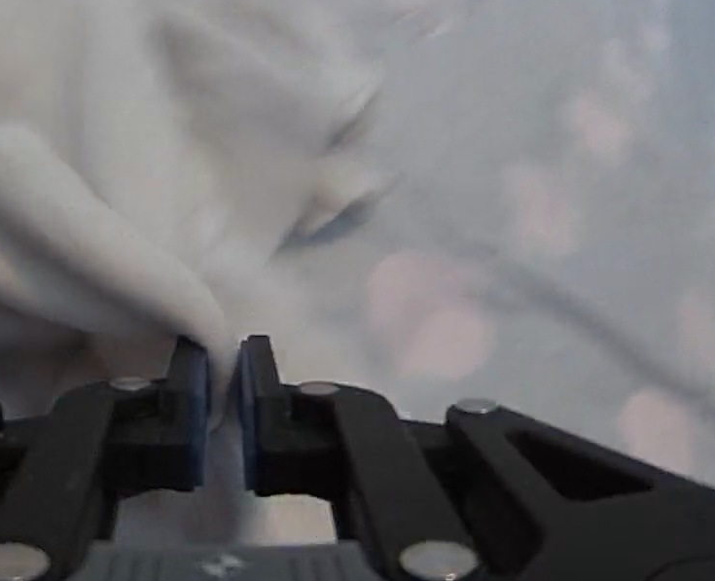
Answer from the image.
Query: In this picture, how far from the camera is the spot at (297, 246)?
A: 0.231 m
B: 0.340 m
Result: B
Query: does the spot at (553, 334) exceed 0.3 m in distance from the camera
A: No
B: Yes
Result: B
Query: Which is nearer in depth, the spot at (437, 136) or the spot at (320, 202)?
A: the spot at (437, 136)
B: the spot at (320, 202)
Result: B
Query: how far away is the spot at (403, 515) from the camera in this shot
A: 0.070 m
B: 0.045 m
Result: A
